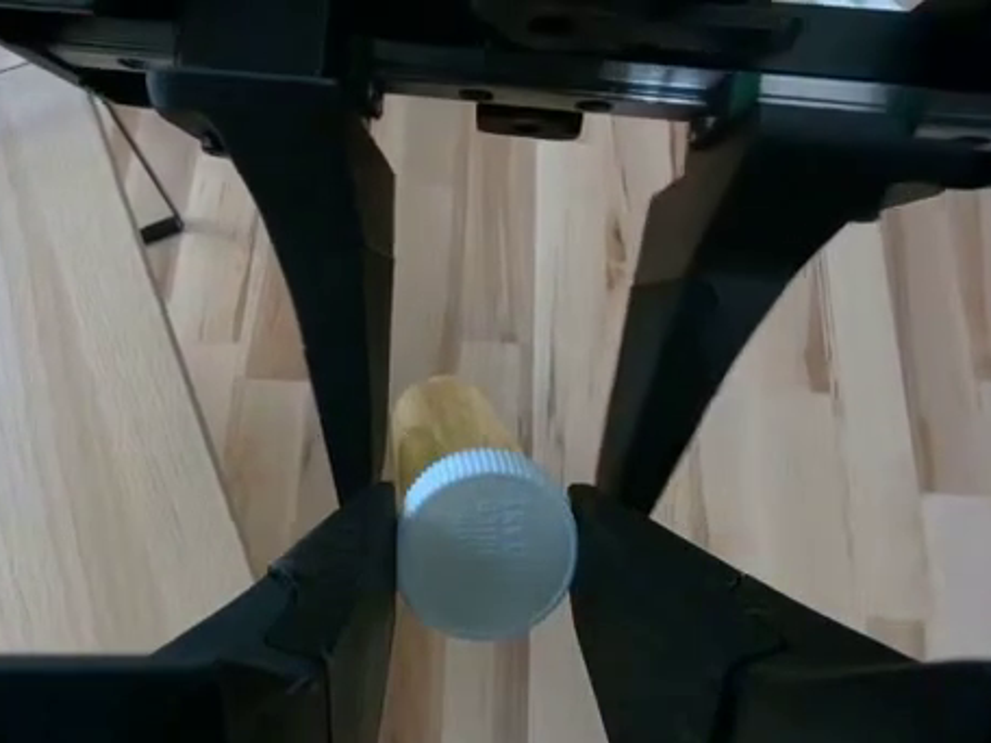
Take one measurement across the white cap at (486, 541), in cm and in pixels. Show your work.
Physical size ≈ 2.7 cm
Endpoints: (486, 450), (486, 639)
Apparent size = 639 - 450 = 189 px
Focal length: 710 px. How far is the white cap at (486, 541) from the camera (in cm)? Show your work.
Depth = focal length · physical size / apparent size = 710 · 2.7 / 189 = 10.1 cm
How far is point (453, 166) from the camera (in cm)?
45.4
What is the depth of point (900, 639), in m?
0.37
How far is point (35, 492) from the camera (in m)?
0.25
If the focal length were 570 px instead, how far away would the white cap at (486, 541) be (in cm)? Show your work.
Depth = focal length · physical size / apparent size = 570 · 2.7 / 189 = 8.1 cm
